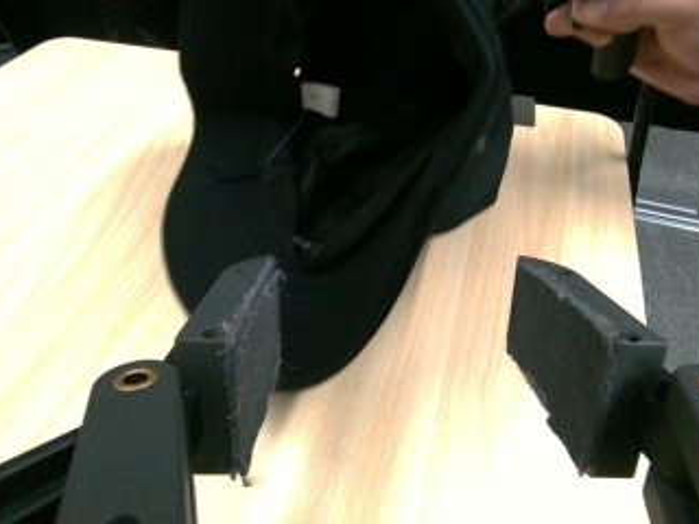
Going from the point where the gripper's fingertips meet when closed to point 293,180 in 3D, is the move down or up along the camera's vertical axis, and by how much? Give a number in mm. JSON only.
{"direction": "up", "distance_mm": 63}

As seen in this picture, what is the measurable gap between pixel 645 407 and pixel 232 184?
0.294 meters

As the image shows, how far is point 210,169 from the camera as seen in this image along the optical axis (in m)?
0.335

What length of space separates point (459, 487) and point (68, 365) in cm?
20.8

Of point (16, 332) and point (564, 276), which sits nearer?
point (564, 276)

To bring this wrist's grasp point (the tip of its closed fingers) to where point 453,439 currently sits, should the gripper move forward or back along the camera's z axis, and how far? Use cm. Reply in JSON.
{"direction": "forward", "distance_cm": 11.2}

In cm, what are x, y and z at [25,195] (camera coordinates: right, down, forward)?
(-23.7, -4.9, 34.4)

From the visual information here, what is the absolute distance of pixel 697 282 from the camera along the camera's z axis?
44.65 inches

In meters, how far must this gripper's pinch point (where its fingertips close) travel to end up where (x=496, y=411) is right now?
0.152

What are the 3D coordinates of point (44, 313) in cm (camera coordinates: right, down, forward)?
(-17.7, 3.0, 27.4)

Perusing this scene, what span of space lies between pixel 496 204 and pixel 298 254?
14.8cm

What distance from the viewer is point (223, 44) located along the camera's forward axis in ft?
0.987

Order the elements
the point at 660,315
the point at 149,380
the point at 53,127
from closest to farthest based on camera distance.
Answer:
the point at 149,380 < the point at 53,127 < the point at 660,315

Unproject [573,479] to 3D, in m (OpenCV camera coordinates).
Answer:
(0.101, 0.098, 0.212)

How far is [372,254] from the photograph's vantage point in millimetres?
273

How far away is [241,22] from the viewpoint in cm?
28.8

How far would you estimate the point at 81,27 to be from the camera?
3.881 ft

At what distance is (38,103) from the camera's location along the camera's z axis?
1.412ft

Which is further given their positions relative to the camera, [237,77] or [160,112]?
[160,112]

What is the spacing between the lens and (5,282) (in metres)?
0.289

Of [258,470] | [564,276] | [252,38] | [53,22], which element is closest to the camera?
[564,276]

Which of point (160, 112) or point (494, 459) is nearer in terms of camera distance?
point (494, 459)

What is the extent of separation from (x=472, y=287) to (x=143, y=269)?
204 millimetres

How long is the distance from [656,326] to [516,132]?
2.948ft

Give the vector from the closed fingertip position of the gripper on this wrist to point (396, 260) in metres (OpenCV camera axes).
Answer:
(0.015, -0.007, 0.152)

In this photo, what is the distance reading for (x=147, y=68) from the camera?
474 mm

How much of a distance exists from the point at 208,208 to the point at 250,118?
2.85 inches
